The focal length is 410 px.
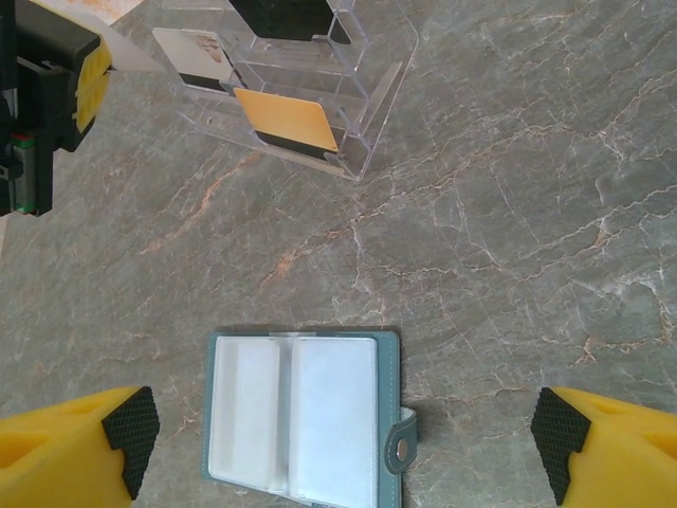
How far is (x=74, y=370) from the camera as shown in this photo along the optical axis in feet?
1.416

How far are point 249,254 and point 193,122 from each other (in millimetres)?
160

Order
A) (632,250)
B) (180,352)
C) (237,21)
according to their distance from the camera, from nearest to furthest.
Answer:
(632,250) → (237,21) → (180,352)

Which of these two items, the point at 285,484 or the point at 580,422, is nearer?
the point at 580,422

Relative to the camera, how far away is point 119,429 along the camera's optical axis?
0.079m

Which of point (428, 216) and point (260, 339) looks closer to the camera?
point (428, 216)

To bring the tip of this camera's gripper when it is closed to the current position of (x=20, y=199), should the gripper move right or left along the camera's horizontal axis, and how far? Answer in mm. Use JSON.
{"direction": "left", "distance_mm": 146}

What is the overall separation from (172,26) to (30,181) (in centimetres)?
33.8

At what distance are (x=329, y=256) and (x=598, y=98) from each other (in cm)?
17.5

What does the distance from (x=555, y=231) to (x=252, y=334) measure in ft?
0.695

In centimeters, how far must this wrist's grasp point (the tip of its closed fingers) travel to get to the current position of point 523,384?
14.4

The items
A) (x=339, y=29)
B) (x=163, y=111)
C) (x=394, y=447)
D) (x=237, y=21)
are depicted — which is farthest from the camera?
(x=163, y=111)

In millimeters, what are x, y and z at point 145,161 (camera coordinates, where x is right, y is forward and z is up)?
(-204, 426, 92)

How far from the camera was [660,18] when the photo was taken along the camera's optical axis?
0.198 meters

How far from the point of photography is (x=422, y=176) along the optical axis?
252 mm

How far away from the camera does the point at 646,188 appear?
18.8cm

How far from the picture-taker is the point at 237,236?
1.086 feet

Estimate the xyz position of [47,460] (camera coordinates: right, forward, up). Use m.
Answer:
(-0.044, 0.061, -0.031)

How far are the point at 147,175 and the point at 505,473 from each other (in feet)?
1.311

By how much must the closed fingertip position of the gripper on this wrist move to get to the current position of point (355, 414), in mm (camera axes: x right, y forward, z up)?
(7, 146, -60)

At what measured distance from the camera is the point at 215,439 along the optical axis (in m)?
0.291

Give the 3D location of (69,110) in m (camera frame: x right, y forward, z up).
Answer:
(-0.127, 0.190, 0.065)

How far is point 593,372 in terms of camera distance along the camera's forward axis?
0.614ft

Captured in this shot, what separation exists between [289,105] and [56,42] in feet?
0.398

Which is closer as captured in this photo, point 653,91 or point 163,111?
point 653,91

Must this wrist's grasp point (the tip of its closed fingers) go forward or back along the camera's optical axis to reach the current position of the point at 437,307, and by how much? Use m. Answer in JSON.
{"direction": "forward", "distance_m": 0.139}

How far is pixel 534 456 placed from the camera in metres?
0.194
